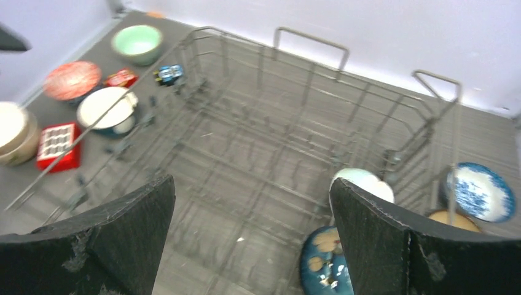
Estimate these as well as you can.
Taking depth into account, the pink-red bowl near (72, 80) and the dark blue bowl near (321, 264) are 0.636 m apart.
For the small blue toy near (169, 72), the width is 0.069 m.
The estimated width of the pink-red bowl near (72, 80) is 0.124 m.
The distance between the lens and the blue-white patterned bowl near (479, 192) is 0.523 m.
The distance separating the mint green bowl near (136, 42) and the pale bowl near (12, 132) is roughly 0.355 m.
